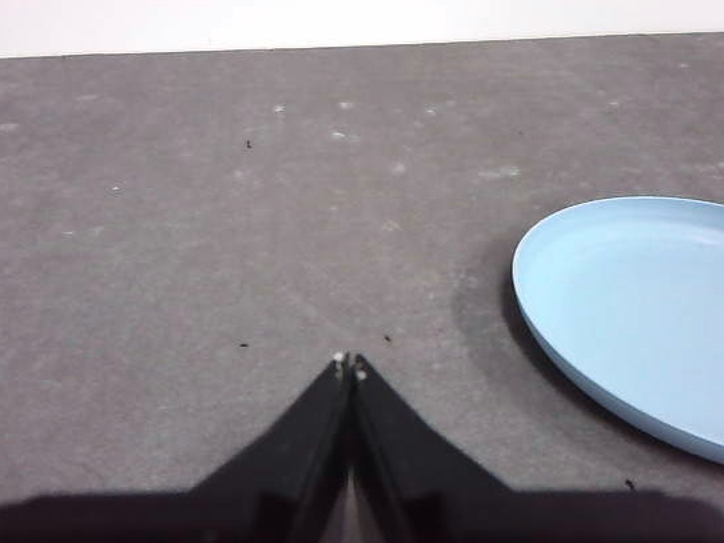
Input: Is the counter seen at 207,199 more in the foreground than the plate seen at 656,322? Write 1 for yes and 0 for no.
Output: 0
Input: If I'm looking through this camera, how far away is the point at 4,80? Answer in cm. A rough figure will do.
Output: Roughly 62cm.
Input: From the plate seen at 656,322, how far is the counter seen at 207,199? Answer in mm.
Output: Roughly 290mm.
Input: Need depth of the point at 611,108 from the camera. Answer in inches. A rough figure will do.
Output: Roughly 22in.
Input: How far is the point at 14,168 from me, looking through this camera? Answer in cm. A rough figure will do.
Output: Roughly 46cm.
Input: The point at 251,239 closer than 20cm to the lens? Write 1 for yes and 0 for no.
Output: 0
